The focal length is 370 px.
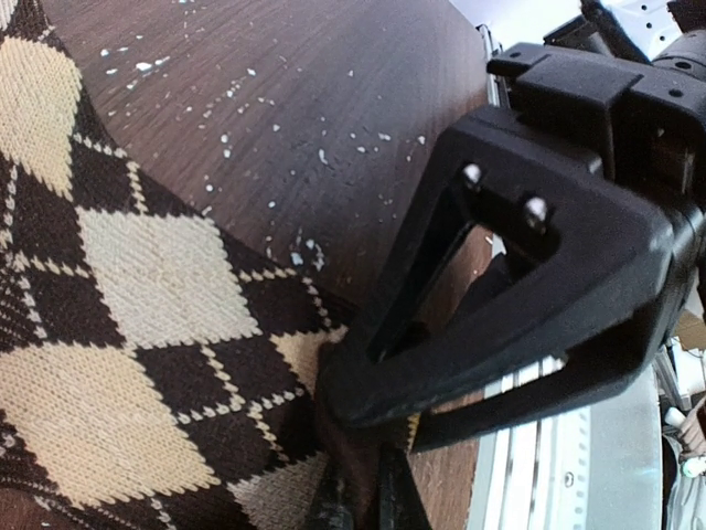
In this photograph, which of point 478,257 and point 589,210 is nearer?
point 589,210

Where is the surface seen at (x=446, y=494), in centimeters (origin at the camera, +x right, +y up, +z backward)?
(3.2, -8.3, -12.2)

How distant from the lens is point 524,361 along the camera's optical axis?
0.066 metres

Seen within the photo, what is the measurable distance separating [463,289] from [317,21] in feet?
0.538

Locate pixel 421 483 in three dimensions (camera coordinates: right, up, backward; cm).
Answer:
(2.1, -7.3, -11.7)

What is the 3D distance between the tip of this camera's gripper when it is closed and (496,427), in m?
0.040

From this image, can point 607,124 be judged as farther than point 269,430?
No

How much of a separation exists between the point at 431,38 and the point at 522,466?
0.327m

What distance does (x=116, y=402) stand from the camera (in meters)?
0.062

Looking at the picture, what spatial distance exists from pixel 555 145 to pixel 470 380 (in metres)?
0.055

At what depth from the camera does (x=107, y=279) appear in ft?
0.227

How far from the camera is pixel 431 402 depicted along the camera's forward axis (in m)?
0.074

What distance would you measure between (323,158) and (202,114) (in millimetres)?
49

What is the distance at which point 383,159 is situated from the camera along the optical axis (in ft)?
0.534

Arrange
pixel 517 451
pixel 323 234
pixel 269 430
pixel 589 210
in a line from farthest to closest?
pixel 517 451 → pixel 323 234 → pixel 269 430 → pixel 589 210

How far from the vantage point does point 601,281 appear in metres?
0.054

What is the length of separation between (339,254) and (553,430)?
166 millimetres

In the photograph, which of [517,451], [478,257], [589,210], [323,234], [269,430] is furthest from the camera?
[478,257]

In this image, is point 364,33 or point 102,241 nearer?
point 102,241

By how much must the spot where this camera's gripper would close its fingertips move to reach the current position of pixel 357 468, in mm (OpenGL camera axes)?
(-2, 6, 13)

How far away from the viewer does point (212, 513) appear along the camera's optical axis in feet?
0.220

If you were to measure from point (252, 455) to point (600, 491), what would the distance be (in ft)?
0.905

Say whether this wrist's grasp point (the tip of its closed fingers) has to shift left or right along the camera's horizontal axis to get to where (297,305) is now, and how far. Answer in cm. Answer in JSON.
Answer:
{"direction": "left", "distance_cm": 1.9}

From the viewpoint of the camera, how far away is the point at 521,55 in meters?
0.083

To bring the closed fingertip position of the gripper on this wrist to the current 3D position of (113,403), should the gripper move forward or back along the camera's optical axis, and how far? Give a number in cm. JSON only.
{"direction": "back", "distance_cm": 3.2}

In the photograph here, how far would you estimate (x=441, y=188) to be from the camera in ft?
0.288

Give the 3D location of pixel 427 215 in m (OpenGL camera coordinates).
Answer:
(0.016, 0.014, -0.088)
